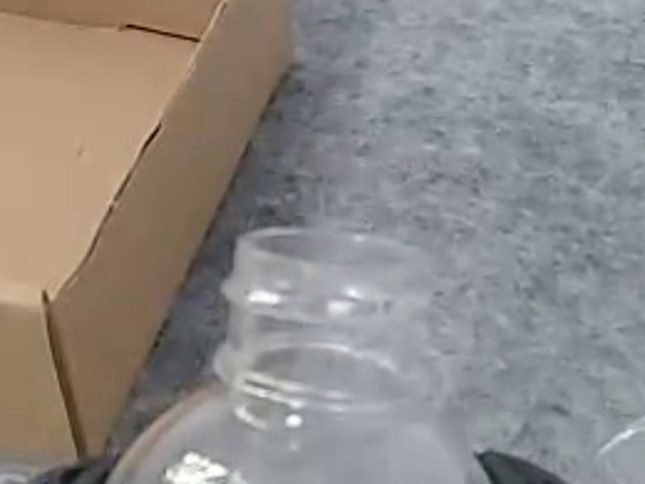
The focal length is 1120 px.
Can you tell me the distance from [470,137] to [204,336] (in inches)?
3.85

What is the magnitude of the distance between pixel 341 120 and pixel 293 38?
3.5 centimetres

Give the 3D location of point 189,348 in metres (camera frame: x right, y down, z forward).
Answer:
(-0.031, 0.025, 0.258)

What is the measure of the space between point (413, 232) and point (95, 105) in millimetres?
101

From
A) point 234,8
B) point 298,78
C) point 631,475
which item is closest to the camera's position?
point 631,475

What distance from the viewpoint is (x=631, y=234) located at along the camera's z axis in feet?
0.929

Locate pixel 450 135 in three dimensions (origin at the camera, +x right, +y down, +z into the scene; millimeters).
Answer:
(35, -30, 310)

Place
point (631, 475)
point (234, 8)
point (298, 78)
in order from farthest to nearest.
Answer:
point (298, 78)
point (234, 8)
point (631, 475)

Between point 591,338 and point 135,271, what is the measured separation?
0.107m

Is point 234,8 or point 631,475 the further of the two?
point 234,8

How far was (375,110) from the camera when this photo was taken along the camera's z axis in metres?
0.318

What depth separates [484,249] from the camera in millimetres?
280

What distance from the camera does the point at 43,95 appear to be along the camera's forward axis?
0.321 meters

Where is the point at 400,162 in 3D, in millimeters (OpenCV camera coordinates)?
(21, -22, 302)

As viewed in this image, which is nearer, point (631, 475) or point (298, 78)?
point (631, 475)

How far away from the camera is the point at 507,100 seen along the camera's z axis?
1.047ft

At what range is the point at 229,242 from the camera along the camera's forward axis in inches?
11.13

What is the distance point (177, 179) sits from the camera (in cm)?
25.2

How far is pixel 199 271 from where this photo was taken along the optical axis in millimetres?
276

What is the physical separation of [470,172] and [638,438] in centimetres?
8.9

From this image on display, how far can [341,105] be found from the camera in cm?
32.0
